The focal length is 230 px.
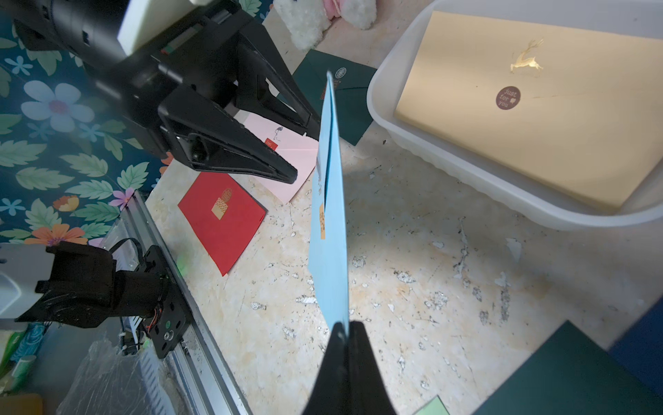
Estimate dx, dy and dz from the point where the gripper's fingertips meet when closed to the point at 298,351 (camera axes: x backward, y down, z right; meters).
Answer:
(-0.170, 0.109, -0.048)

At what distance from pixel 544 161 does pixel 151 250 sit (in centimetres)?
62.7

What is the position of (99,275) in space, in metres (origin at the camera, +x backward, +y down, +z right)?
(-0.312, 0.092, -0.325)

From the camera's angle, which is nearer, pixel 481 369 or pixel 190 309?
pixel 481 369

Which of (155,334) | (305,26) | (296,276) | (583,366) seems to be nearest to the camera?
(583,366)

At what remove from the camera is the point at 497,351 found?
18.9 centimetres

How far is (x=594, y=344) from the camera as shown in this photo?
0.166 metres

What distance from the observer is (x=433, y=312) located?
21.8cm

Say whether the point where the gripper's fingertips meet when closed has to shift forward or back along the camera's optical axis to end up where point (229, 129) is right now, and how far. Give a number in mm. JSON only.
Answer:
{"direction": "forward", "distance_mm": 32}

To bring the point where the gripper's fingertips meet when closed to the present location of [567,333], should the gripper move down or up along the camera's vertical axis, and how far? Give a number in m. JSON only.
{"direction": "down", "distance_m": 0.042}

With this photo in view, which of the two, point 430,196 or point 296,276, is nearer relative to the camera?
point 430,196

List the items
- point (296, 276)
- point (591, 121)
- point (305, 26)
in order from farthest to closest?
point (305, 26), point (296, 276), point (591, 121)

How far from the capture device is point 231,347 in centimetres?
31.0

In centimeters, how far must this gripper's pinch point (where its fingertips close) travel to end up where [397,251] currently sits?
16.7

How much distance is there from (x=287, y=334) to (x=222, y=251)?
0.582 feet

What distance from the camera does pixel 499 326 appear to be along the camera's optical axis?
0.194m

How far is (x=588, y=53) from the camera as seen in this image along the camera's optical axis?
0.184 metres

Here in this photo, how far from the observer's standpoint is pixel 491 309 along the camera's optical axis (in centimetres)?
20.0

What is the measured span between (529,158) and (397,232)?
0.458 feet

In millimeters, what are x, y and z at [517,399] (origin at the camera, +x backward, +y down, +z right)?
(-176, 139, 134)

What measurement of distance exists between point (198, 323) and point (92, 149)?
1.524 ft

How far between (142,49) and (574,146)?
0.316 metres

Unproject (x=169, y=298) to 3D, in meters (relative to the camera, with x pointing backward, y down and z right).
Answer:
(-0.379, 0.147, -0.281)

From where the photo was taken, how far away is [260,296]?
314 millimetres

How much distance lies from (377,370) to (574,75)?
265 millimetres

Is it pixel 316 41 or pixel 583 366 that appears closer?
pixel 583 366

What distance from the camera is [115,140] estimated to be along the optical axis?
0.530 meters
